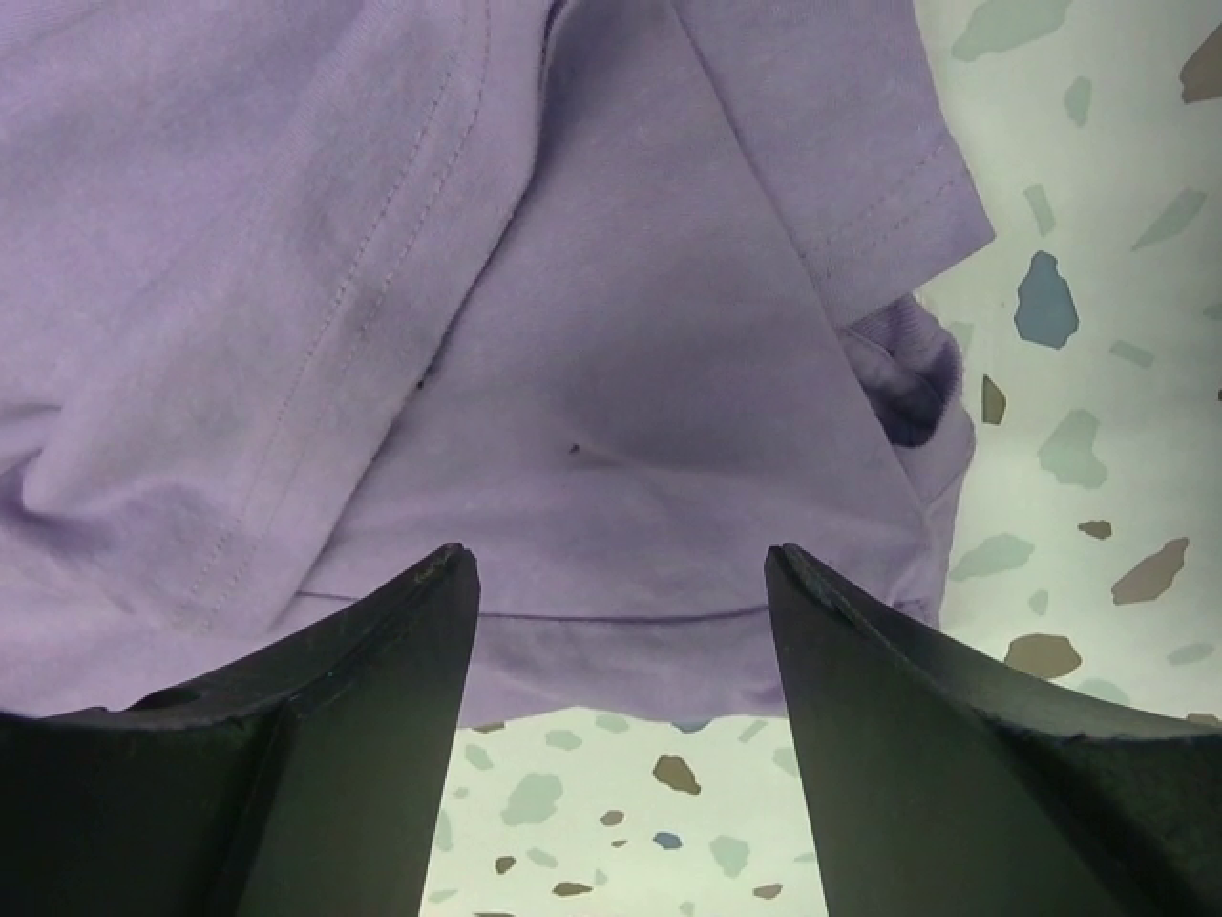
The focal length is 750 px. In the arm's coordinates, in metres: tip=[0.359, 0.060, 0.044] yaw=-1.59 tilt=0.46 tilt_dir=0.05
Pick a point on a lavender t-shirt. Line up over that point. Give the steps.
Lavender t-shirt: at (531, 281)
Where the gripper would land: (625, 491)
Gap right in the picture: about -0.019 m
Gap up in the picture: about 0.051 m
Picture right, in the arm's axes = (cos(yaw), sin(yaw)) = (cos(-1.59), sin(-1.59)) = (-0.019, -1.000)
Picture up, in the arm's axes = (-sin(yaw), cos(yaw)) = (1.000, -0.019)
Move = gap right * picture right + gap up * picture up = -0.019 * (-0.019, -1.000) + 0.051 * (1.000, -0.019) = (0.051, 0.018) m
Target = tip + move = (0.359, 0.060) + (0.051, 0.018) = (0.410, 0.078) m
Distance to move = sqrt(0.051^2 + 0.018^2) = 0.054 m
Lined up before the move (within 0.02 m)? 0.054 >= 0.02, so no
